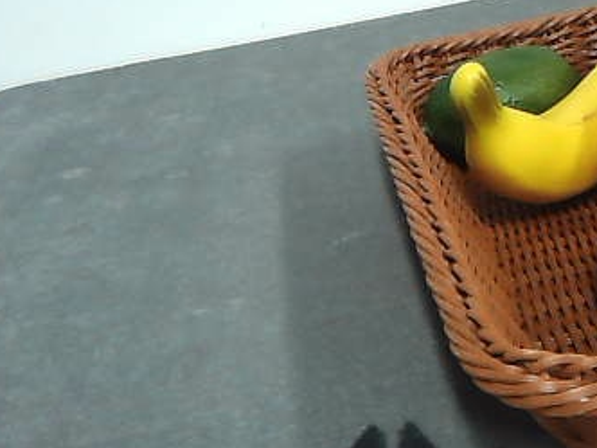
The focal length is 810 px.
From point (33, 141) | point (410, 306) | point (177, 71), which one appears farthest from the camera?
point (177, 71)

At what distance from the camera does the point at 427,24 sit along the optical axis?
67.9 cm

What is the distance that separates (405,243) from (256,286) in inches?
2.95

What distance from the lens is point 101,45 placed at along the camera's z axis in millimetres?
713

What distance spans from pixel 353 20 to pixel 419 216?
450 millimetres

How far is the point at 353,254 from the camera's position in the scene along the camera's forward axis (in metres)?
0.397

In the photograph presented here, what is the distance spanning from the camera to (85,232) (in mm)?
475

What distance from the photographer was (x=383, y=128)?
367mm

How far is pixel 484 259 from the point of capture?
317mm

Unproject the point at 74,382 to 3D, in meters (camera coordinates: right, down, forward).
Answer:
(-0.094, 0.067, 0.357)

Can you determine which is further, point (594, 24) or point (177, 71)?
point (177, 71)

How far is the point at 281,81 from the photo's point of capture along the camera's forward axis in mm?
628

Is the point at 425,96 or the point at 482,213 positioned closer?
the point at 482,213

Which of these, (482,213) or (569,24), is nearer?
(482,213)

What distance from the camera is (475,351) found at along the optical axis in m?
0.223

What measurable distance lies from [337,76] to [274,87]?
48mm

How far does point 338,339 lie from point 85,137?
33.2 cm

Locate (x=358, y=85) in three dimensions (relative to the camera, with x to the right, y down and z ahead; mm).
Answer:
(44, -100, 593)

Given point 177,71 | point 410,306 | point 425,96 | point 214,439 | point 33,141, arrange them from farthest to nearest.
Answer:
point 177,71 → point 33,141 → point 425,96 → point 410,306 → point 214,439

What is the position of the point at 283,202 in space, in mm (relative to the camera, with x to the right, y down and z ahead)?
(-8, -12, 460)

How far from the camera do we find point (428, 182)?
0.311m

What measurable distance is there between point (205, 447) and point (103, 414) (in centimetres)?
5.3

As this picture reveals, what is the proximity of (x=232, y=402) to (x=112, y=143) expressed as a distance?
0.309 m
